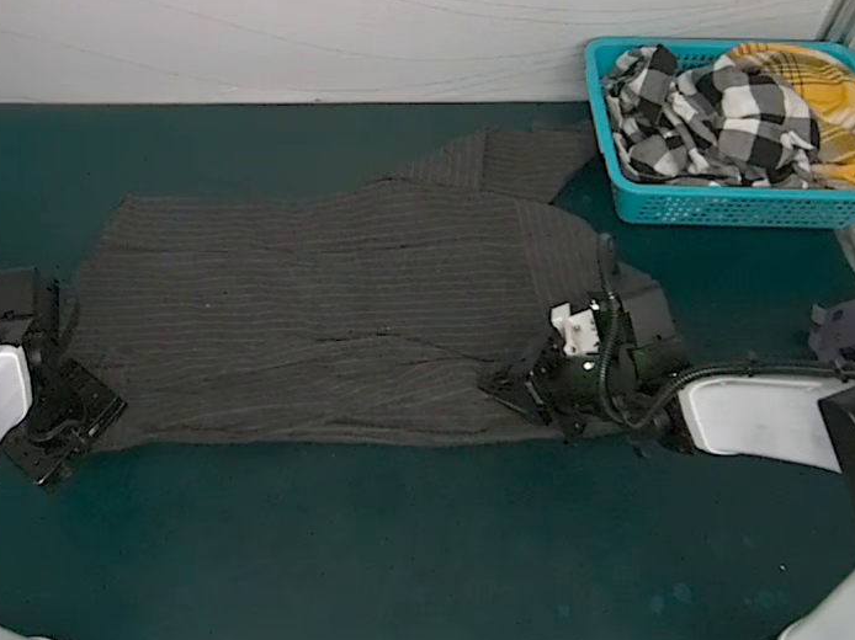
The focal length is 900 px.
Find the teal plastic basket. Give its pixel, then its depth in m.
(648, 201), 1.057 m
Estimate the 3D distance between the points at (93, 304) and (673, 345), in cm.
62.9
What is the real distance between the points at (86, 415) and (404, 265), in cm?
41.2
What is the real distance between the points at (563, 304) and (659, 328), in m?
0.184
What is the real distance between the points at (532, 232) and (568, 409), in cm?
29.3
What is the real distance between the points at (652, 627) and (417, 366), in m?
0.325
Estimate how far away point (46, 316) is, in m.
0.771
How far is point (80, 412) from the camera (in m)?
0.807
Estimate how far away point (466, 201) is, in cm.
112.0
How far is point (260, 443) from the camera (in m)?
0.921
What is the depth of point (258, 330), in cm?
101.0
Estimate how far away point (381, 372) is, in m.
0.967
